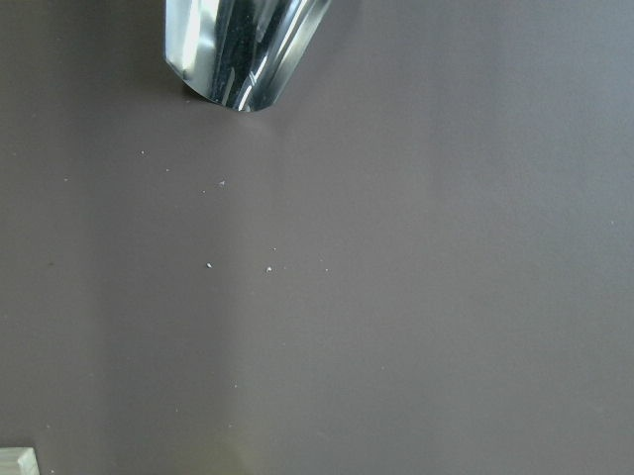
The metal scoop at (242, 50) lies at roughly 26cm from the camera.
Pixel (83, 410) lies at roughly 33cm from the camera.
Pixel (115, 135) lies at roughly 29cm from the camera.
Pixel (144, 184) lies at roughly 29cm from the camera.
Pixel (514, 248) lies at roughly 30cm from the camera.
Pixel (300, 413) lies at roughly 32cm from the camera.
